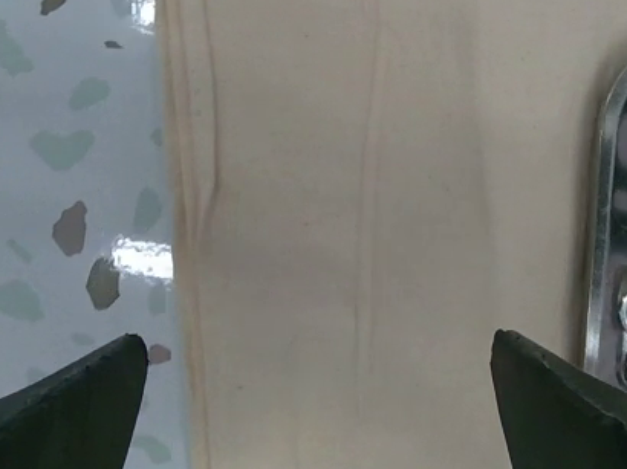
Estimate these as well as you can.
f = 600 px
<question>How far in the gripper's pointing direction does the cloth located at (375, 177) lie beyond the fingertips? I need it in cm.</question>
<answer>roughly 8.4 centimetres</answer>
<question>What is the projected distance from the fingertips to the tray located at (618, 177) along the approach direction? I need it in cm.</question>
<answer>roughly 8.6 centimetres</answer>
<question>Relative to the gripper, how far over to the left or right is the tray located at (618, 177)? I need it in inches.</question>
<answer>right: 4.3 inches</answer>
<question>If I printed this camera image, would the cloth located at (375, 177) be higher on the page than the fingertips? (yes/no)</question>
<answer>yes</answer>
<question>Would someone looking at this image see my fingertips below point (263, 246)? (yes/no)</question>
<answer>yes</answer>
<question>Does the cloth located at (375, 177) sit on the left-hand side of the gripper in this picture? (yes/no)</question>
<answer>no</answer>
